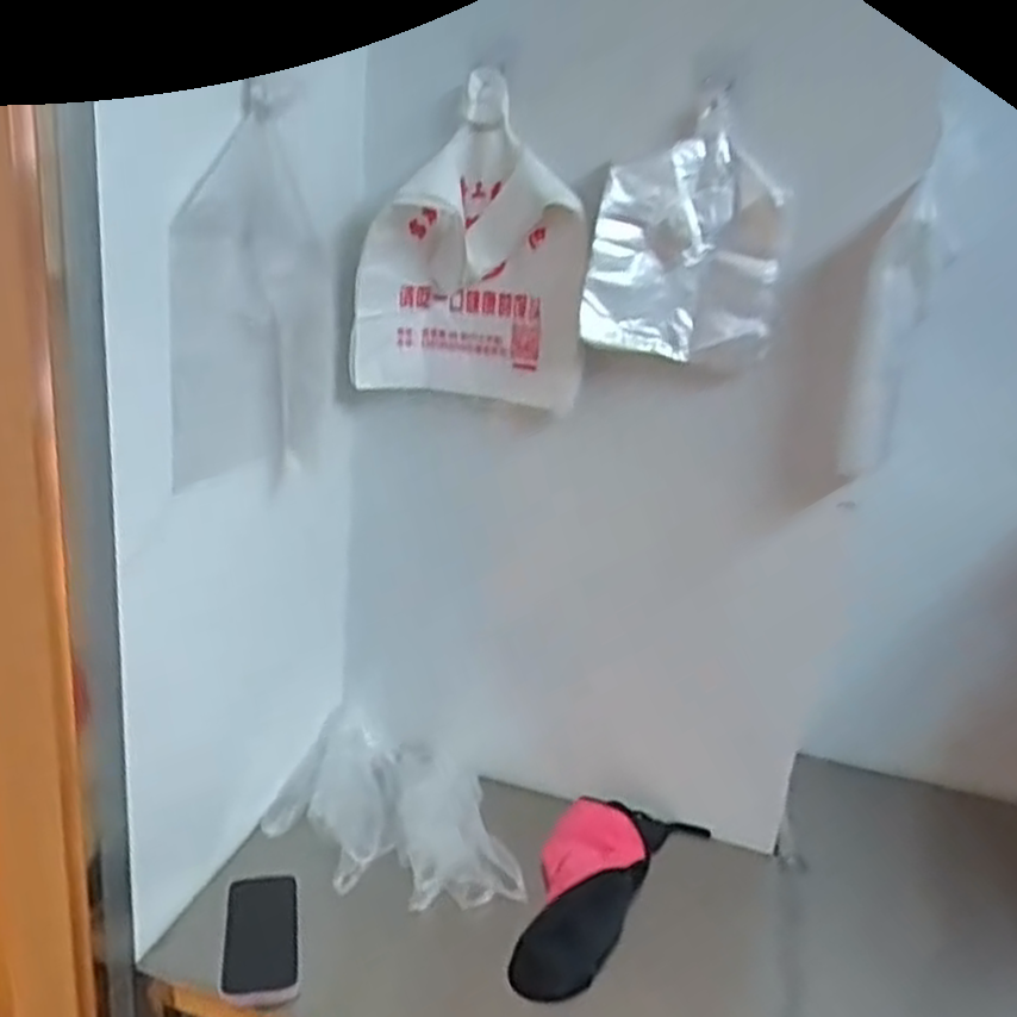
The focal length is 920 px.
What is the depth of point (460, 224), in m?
0.926
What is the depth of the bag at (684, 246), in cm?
88.8
